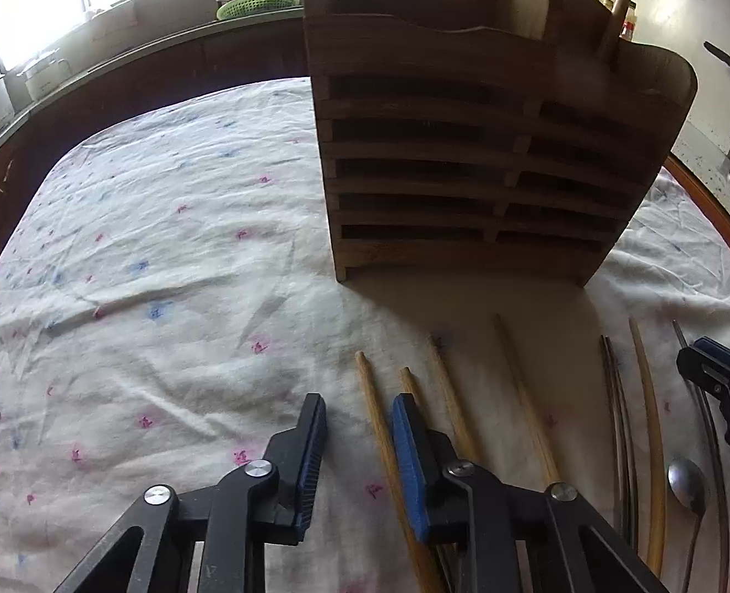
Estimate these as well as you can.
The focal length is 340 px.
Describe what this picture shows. A robot gripper reaches over a table covered with a white patterned cloth, where chopsticks and a spoon lie in front of a slatted wooden holder.
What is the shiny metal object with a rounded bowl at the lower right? It is a metal spoon.
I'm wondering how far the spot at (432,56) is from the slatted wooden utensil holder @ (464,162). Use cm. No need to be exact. 4 centimetres.
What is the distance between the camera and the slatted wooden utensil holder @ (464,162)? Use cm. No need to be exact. 12 centimetres.
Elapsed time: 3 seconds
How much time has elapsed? 3 seconds have elapsed.
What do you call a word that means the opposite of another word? An antonym
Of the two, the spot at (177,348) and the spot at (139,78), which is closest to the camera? The spot at (177,348).
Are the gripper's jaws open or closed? The gripper's jaws are open.
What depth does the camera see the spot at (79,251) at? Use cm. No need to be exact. 19 centimetres.
